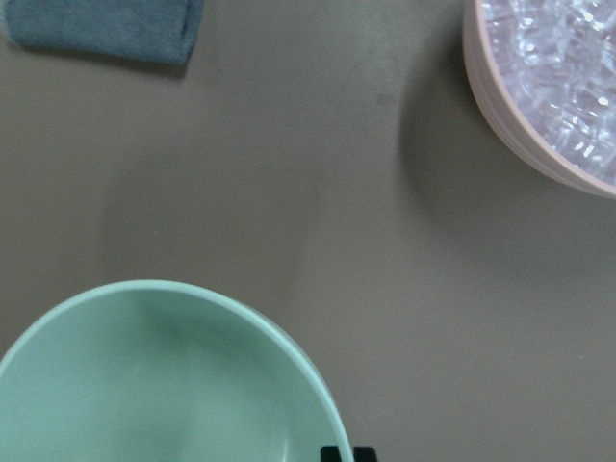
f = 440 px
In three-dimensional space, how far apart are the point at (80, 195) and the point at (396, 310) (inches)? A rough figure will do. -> Approx. 9 inches.
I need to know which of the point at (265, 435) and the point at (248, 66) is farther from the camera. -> The point at (248, 66).
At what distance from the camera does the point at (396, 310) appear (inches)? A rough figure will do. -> Approx. 12 inches.
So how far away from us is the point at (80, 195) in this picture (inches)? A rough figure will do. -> Approx. 12 inches.
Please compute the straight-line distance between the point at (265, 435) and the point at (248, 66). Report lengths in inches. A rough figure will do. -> Approx. 9 inches.
